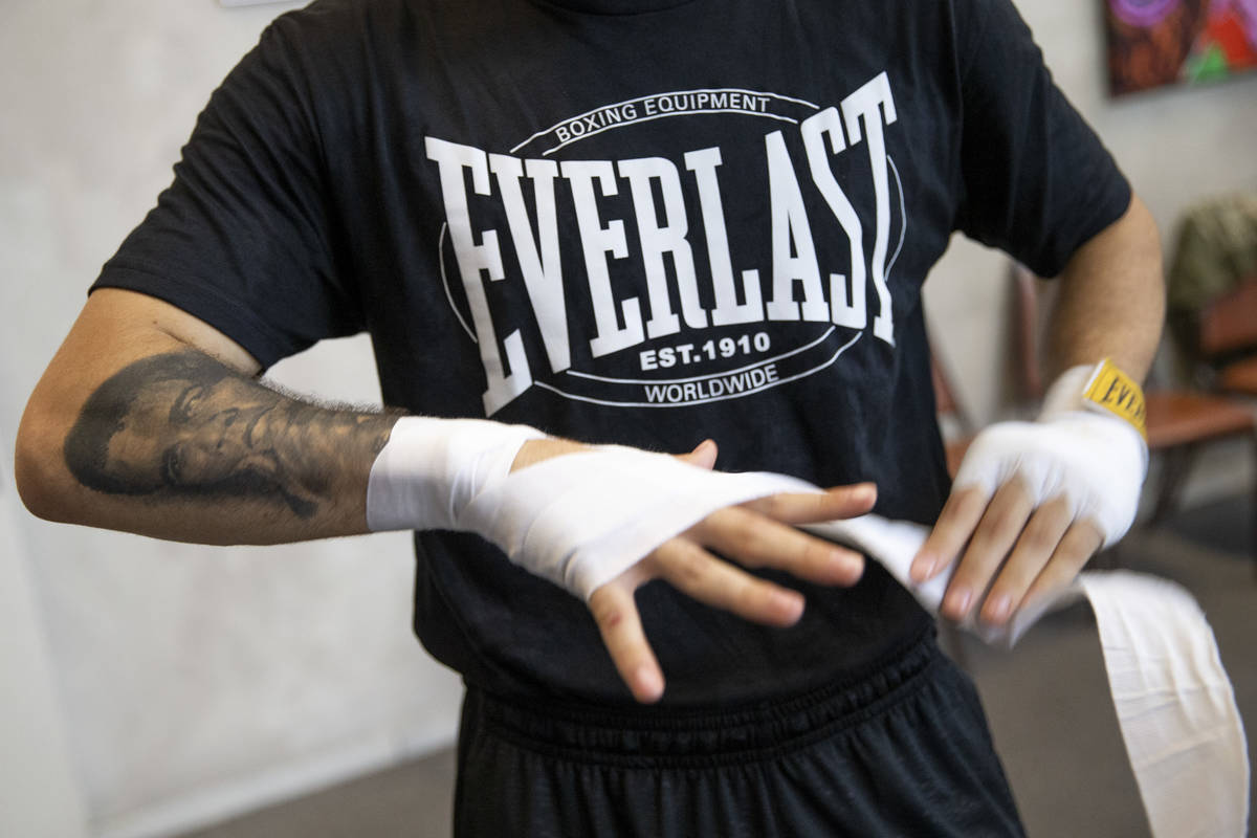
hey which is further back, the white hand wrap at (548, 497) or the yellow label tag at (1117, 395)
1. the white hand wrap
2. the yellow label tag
2
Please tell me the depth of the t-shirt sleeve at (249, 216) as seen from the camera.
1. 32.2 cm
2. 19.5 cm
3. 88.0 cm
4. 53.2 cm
3
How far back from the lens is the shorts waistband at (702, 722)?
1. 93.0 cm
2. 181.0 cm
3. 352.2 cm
1
